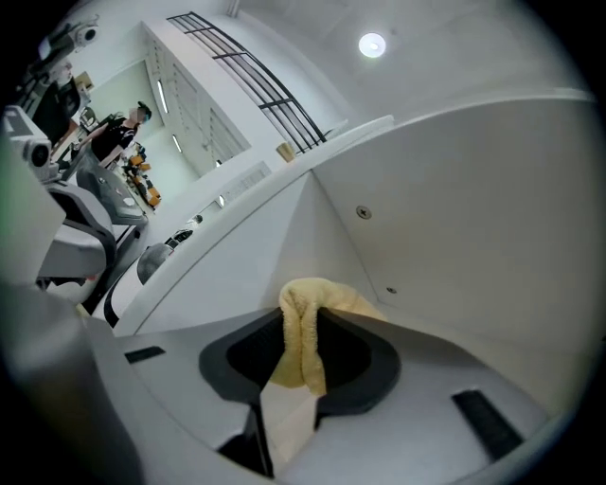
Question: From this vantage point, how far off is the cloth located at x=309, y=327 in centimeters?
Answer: 9.2

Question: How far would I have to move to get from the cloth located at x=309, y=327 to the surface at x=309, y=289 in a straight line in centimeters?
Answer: 2.7

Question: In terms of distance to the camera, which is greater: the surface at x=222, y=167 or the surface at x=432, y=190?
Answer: surface at x=222, y=167

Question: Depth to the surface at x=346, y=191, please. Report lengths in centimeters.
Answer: 12.0

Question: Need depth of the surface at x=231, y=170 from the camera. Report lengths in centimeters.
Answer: 136.1

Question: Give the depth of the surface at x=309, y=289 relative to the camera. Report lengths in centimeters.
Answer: 10.2

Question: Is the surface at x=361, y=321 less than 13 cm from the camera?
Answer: Yep.

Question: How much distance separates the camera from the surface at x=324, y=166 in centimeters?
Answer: 11.7

